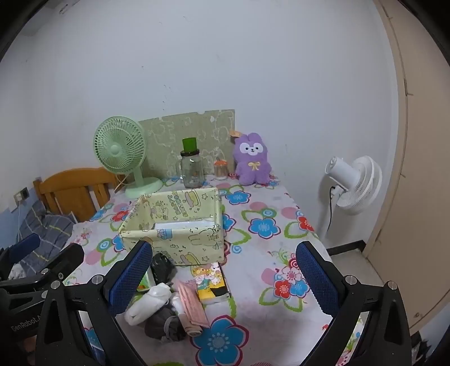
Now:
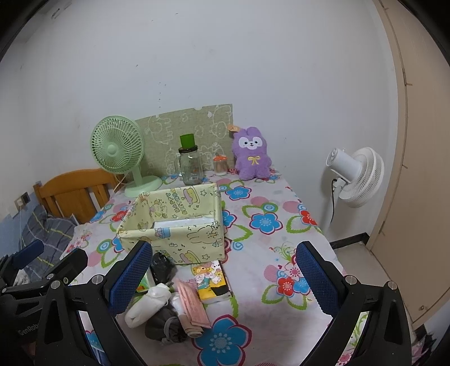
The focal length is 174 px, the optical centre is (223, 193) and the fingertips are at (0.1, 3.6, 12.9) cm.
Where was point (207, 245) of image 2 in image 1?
[207, 247]
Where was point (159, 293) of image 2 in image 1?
[160, 292]
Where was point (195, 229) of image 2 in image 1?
[197, 231]
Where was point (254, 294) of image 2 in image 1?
[251, 296]
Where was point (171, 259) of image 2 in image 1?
[172, 260]
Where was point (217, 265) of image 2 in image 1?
[216, 267]
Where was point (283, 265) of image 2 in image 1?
[280, 268]
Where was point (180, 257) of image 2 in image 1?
[180, 258]
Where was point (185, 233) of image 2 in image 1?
[187, 235]
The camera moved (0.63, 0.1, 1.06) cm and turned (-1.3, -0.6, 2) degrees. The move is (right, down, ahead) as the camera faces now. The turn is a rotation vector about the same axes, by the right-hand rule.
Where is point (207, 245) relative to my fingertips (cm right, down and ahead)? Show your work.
Match in image 1: (207, 247)
Lens distortion: small
Corrected for the turn = (207, 247) rotated by (1.3, 0.6, -2) degrees = (211, 243)
Parallax in x = 211 - 207 = 4 px, too small to triangulate
Depth by eye: about 29.5 cm
Right of the camera: about -2.8 cm
Down from the camera: about 9.2 cm
Offset = (right, down, depth) - fingertips = (-2.8, 9.2, 29.5) - (0.1, 3.6, 12.9) = (-2.9, 5.6, 16.6) cm
Between the fingers? no
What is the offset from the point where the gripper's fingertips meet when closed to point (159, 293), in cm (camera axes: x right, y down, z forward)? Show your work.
Match in image 1: (160, 292)
Lens distortion: too large to triangulate
Depth by eye: about 20.4 cm
Right of the camera: about -9.1 cm
Down from the camera: about 14.2 cm
Offset = (right, down, depth) - fingertips = (-9.1, 14.2, 20.4) - (0.1, 3.6, 12.9) = (-9.2, 10.6, 7.5) cm
Between the fingers? no
